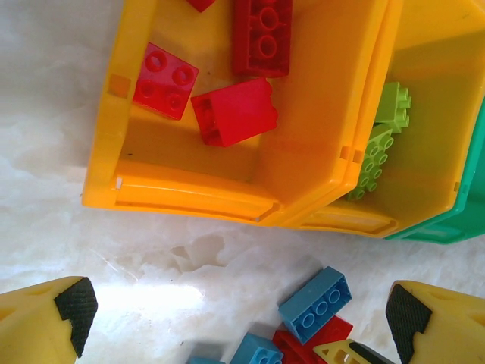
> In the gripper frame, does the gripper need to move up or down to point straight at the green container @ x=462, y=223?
down
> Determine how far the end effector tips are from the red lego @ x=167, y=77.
122 mm
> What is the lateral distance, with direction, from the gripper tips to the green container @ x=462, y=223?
right 233 mm
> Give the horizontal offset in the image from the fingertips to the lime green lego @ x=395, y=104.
right 118 mm
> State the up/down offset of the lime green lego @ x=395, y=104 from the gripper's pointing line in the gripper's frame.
up 28 mm
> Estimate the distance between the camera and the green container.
309 mm
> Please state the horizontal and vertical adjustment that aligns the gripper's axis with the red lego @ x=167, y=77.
left 40 mm, then up 53 mm
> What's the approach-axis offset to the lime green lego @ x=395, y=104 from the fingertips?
161 mm
